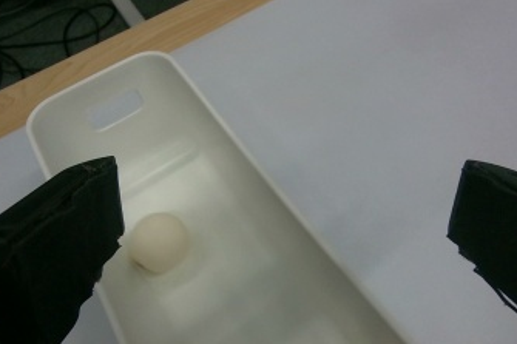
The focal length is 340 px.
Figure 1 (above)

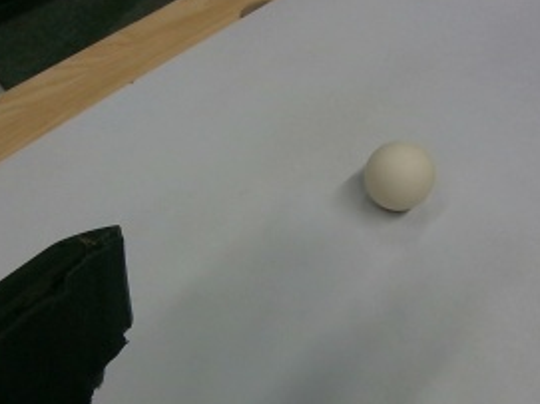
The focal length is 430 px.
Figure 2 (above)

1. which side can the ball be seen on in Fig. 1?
Left
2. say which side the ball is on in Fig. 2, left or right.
Right
